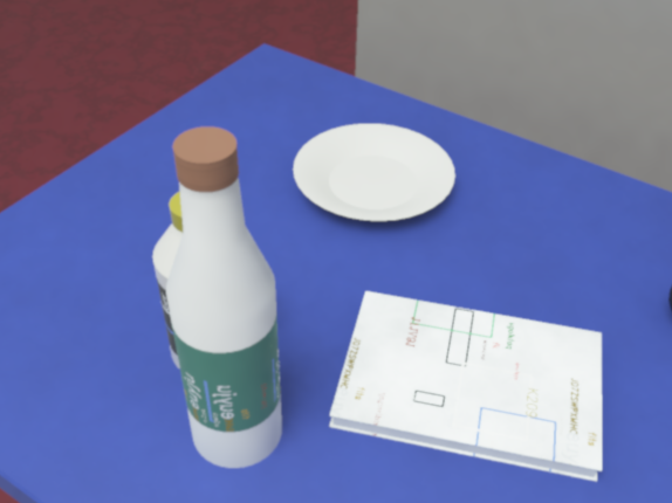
1. From the camera, how far is the bottle at pixel x=223, y=309? (in centimeters) Just the number.
41.7
2. How far away does the book at pixel x=474, y=385 sit from the point where this was shot? (in centimeters) Just the number.
55.1
3. how far apart the plate at pixel x=374, y=172 and the bottle at pixel x=223, y=309
(in centimeters) Just the number.
35.7
